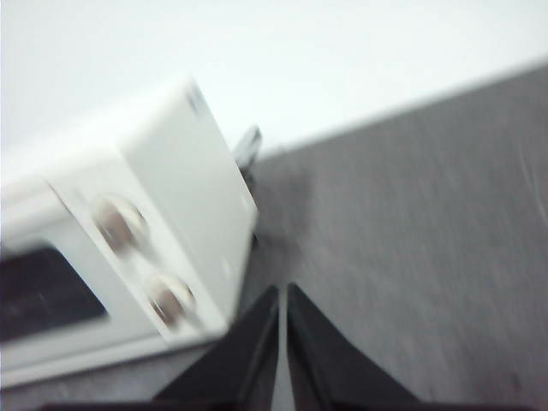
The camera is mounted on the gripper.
Input: Tell me how far into the scene pixel (x=298, y=300) sits, measured from the camera. Tell me briefly.
Output: Seen from the camera, pixel (x=298, y=300) lies at a depth of 10.7cm.
Input: i need the depth for pixel (x=209, y=244)
Tell me briefly.
Output: Along the camera's viewing axis, pixel (x=209, y=244) is 34.3cm out.
Input: Could you estimate how far pixel (x=21, y=259) is from the camera? Tell me briefly.
Output: In this image, the depth of pixel (x=21, y=259) is roughly 31.8cm.
Input: Less than 70cm between the lens and pixel (x=154, y=122)?
Output: Yep.
Input: How far is it from pixel (x=209, y=244) over to pixel (x=154, y=122)? Tell me briefly.
Output: A string stretched from pixel (x=209, y=244) to pixel (x=154, y=122) would measure 11.3cm.
Input: Can you tell me which is farther away, pixel (x=252, y=89) or pixel (x=92, y=188)? Tell me briefly.
Output: Looking at pixel (x=252, y=89) and pixel (x=92, y=188), the one further back is pixel (x=252, y=89).
Input: how far away is pixel (x=445, y=156) from the camera in this shot
Tell me briefly.
Output: Pixel (x=445, y=156) lies at roughly 51.1cm from the camera.
